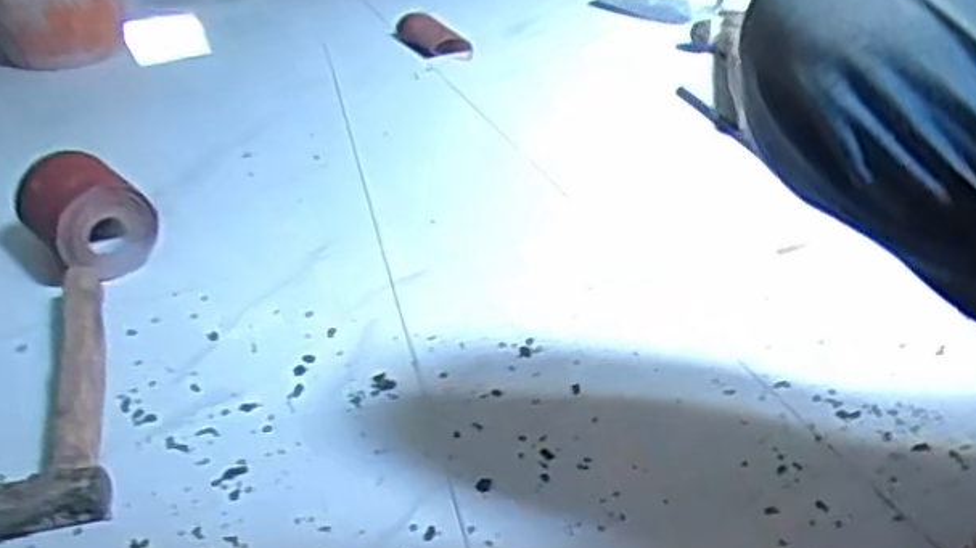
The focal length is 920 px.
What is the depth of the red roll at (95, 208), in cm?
86.2
